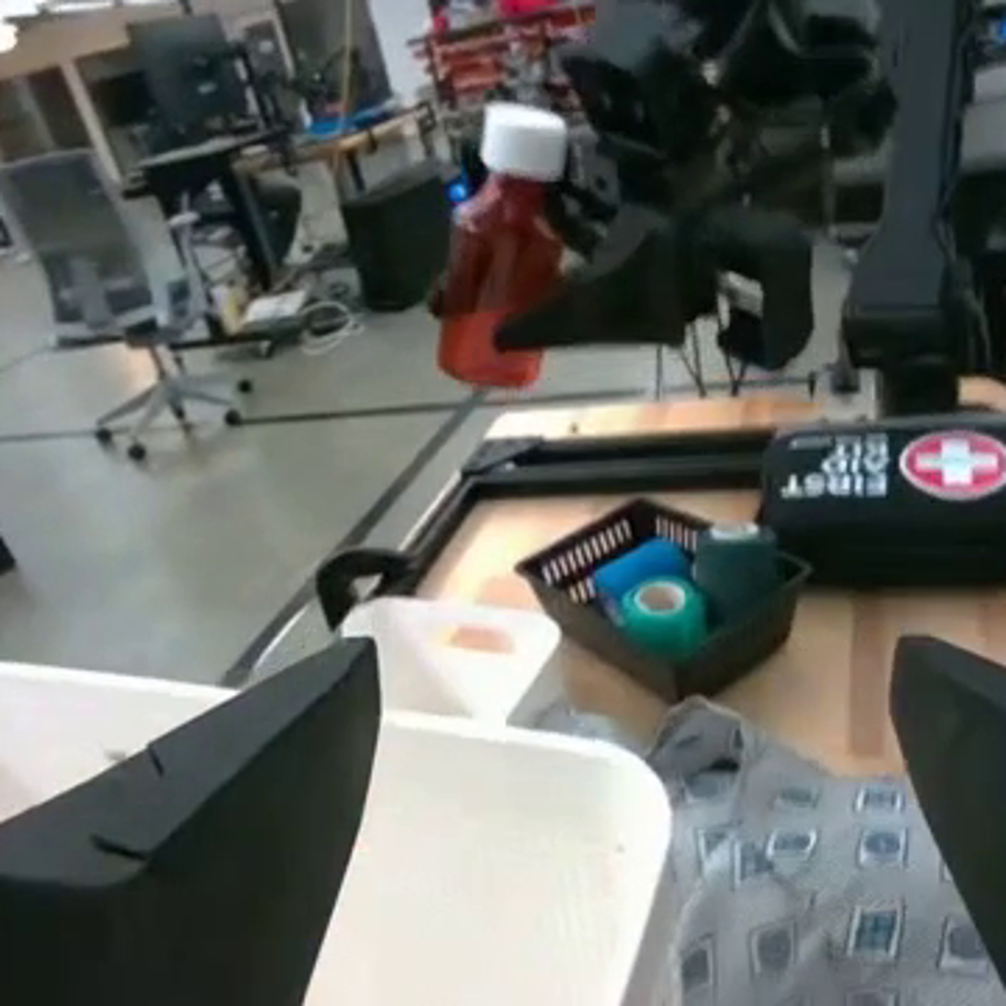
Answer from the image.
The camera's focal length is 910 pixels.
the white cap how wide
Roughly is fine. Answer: 29 millimetres
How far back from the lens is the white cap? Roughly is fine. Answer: 313 millimetres
